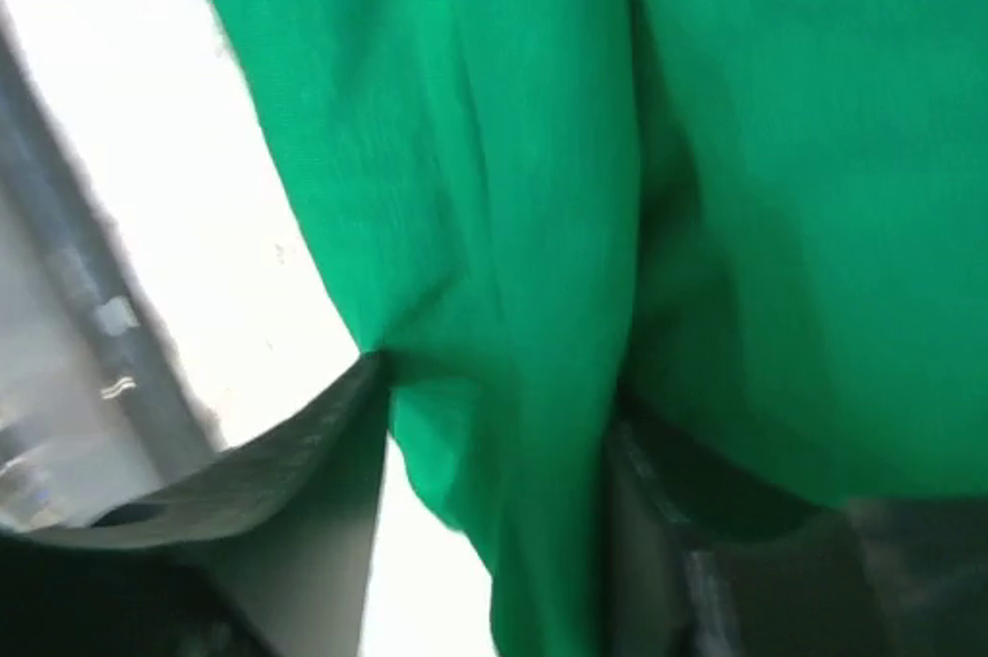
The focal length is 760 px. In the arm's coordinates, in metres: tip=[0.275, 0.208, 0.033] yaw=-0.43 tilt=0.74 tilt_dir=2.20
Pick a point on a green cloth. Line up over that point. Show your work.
Green cloth: pixel (722, 103)
Where the gripper would land: (482, 370)
Error right in the image ~ 0.038 m
Error up in the image ~ 0.060 m
Image right, in the arm's axes = (cos(yaw), sin(yaw)) = (cos(-0.43), sin(-0.43)) = (0.909, -0.417)
Image up, in the arm's axes = (-sin(yaw), cos(yaw)) = (0.417, 0.909)
Move = error right * image right + error up * image up = 0.038 * (0.909, -0.417) + 0.060 * (0.417, 0.909) = (0.060, 0.039) m
New position = tip + move = (0.275, 0.208) + (0.060, 0.039) = (0.335, 0.247) m
Distance to move = sqrt(0.060**2 + 0.039**2) = 0.072 m
Already lined up (within 0.02 m)? 0.072 >= 0.02, so no
